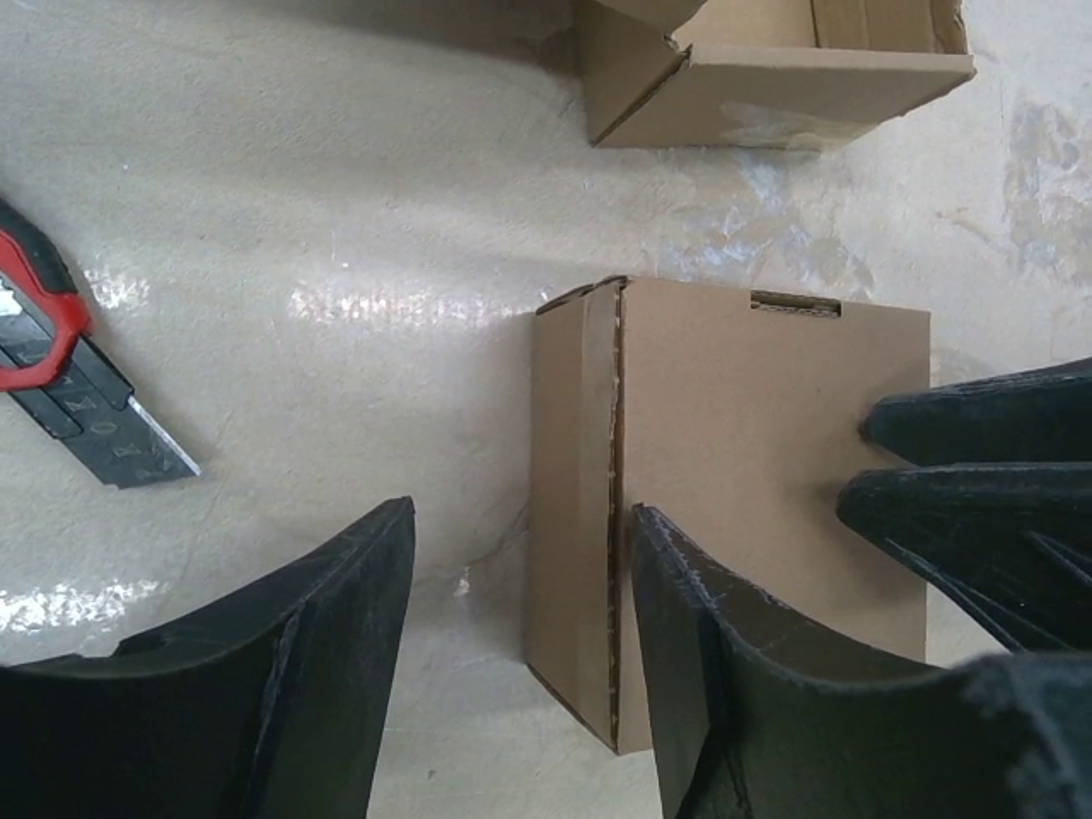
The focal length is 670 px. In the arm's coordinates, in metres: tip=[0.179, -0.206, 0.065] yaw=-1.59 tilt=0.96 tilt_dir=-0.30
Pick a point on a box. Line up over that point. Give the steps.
Box: at (806, 75)
Spot straight below the gripper: (459, 506)
Error right in the picture: about 0.079 m
Error up in the picture: about 0.119 m
Picture right, in the arm's axes = (cos(yaw), sin(yaw)) = (cos(-1.59), sin(-1.59)) = (-0.019, -1.000)
Picture up, in the arm's axes = (-sin(yaw), cos(yaw)) = (1.000, -0.019)
Move = error right * picture right + error up * picture up = 0.079 * (-0.019, -1.000) + 0.119 * (1.000, -0.019) = (0.117, -0.081) m
Target = tip + move = (0.179, -0.206) + (0.117, -0.081) = (0.296, -0.287) m
Distance to move = sqrt(0.117^2 + (-0.081)^2) = 0.142 m
Already lined up (within 0.02 m)? 0.142 >= 0.02, so no
